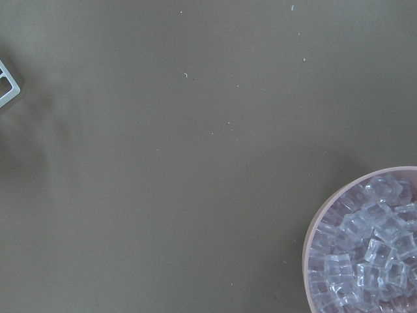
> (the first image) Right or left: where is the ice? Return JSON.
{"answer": "right"}
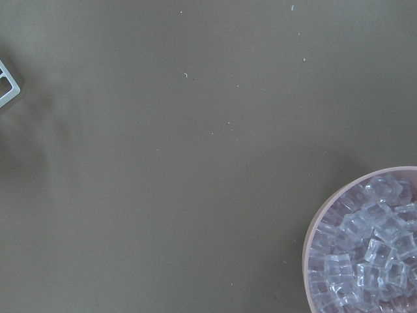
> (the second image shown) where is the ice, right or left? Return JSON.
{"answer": "right"}
